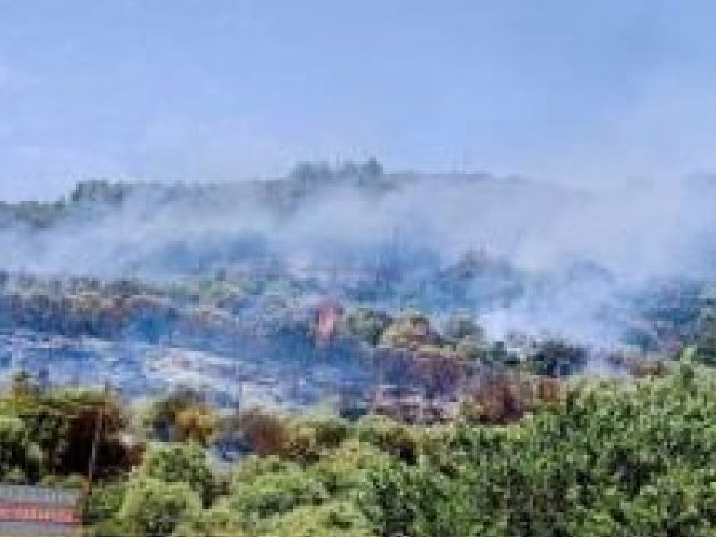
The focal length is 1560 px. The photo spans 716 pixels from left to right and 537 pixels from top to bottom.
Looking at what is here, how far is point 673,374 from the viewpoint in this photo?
29.0 m

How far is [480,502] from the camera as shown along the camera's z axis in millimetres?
26238

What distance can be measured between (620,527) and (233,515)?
5002 cm

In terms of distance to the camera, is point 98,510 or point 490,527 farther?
point 98,510

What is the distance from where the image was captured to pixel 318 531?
62.6m

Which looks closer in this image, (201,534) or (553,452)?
(553,452)

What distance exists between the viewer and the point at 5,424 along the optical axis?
80351mm

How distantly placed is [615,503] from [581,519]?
792mm

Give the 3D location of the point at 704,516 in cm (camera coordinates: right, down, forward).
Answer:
(538, 385, 2394)

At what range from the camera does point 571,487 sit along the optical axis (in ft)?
84.2

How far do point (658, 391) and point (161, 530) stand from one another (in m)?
50.2

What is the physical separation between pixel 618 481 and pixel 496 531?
217cm

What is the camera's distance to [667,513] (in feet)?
78.1

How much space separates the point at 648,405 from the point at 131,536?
51.3m

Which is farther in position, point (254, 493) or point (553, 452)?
point (254, 493)

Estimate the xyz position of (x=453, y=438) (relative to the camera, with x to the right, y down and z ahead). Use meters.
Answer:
(1.76, 3.11, 28.62)

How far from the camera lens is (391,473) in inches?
1115

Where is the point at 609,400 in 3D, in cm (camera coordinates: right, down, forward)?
(447, 235, 2750)

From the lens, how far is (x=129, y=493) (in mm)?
76512

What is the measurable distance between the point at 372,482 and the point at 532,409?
332 centimetres

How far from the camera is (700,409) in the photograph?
2652 centimetres
